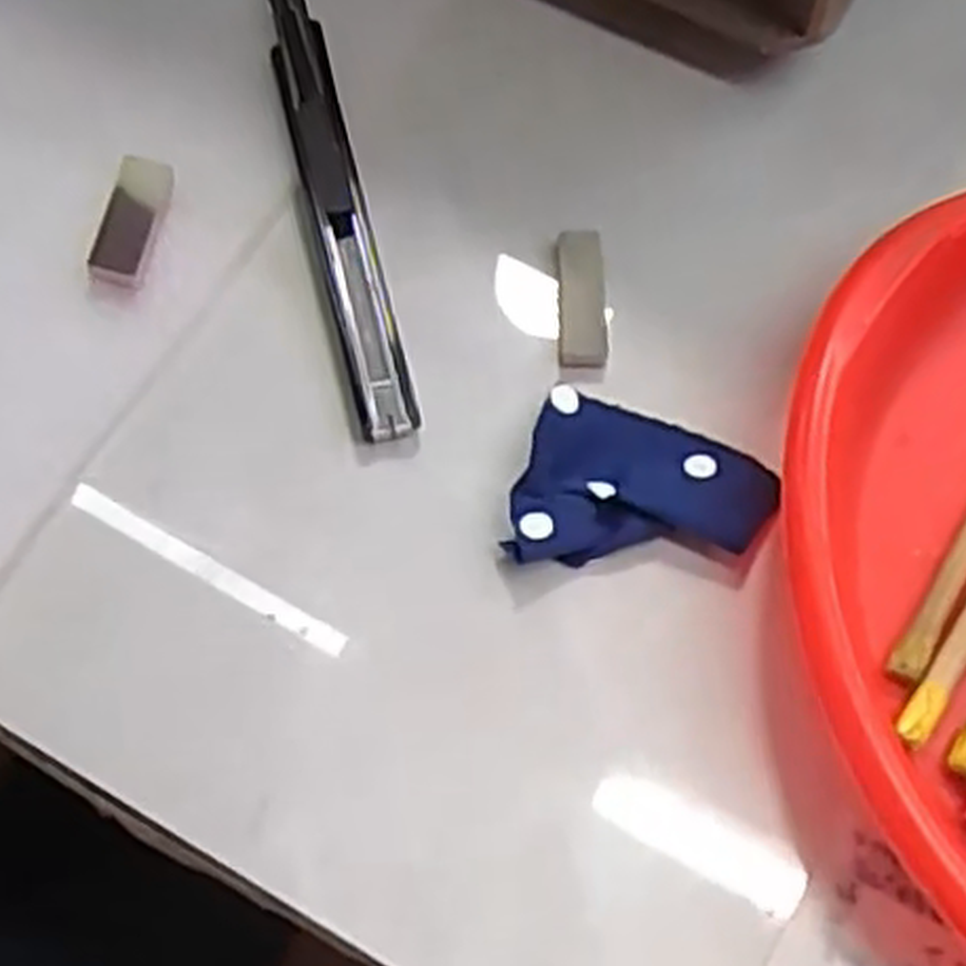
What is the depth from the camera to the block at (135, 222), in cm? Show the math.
Edge pixels: (153, 161), (109, 284)
Actual size parallel to the image plane ≈ 3.4 cm
Apparent size = sqrt((153 - 109)^2 + (284 - 161)^2) = 131 px
Focal length ≈ 1220 px
Distance = focal length * actual size / apparent size = 1220 * 3.4 / 131 = 31.7 cm
